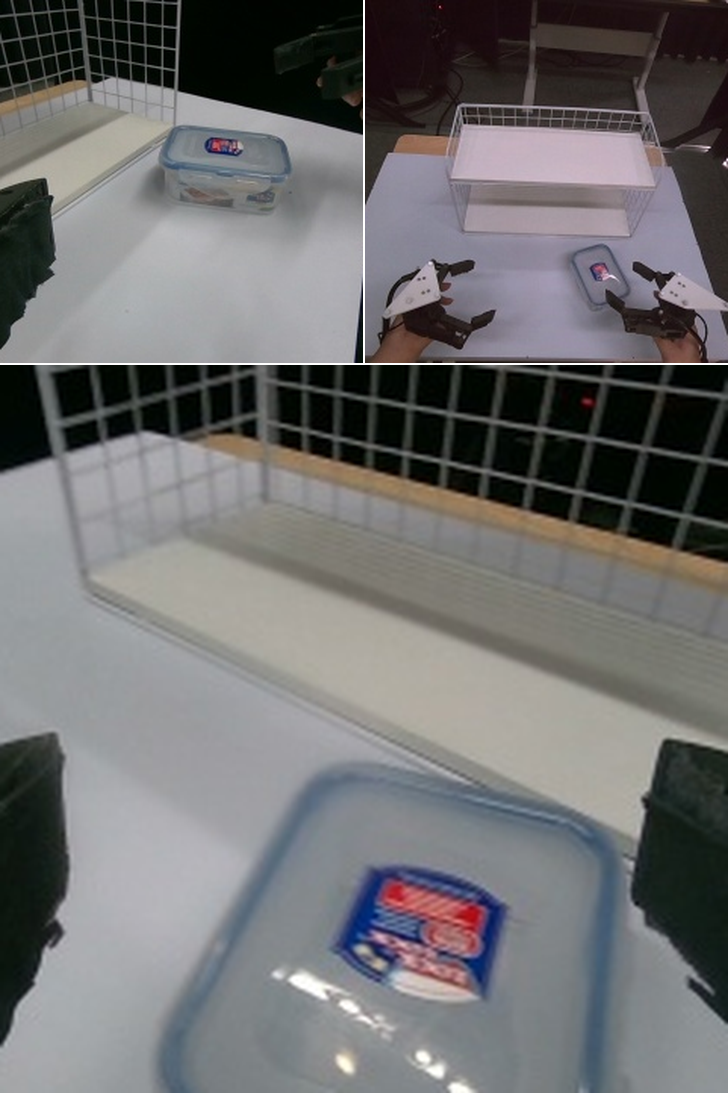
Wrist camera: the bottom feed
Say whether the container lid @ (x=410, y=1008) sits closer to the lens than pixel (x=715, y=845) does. no
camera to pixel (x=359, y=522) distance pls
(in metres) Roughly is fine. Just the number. 0.49
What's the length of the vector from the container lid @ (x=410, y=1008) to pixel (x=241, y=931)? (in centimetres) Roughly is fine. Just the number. 5
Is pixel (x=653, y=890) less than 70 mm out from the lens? no
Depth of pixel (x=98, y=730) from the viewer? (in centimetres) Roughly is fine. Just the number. 33
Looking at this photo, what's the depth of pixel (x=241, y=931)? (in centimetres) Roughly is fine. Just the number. 19
